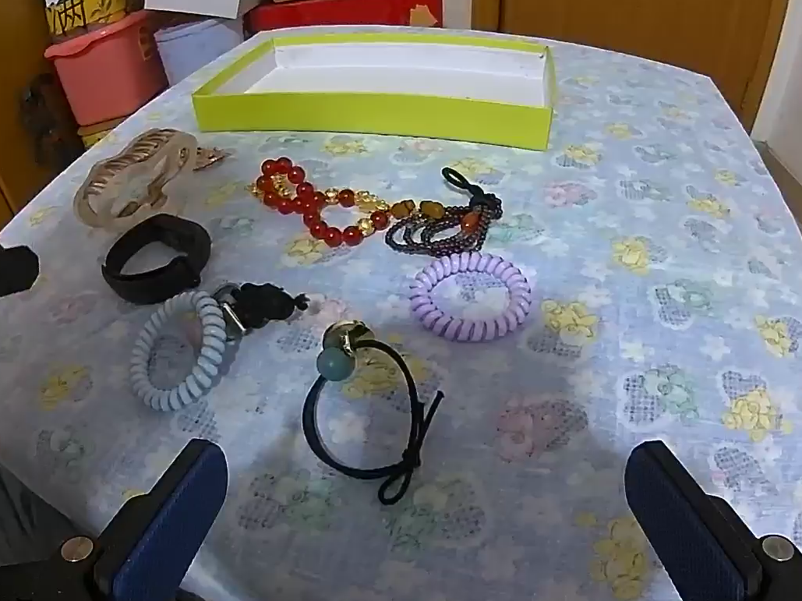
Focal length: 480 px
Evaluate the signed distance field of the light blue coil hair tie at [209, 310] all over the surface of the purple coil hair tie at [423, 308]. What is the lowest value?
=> approx. 80 mm
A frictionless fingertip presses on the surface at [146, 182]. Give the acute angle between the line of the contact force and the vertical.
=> approx. 83°
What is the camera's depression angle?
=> approx. 47°
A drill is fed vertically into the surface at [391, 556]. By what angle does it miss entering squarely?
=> approx. 0°
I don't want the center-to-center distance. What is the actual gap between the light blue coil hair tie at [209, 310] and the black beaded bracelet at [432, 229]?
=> approx. 91 mm
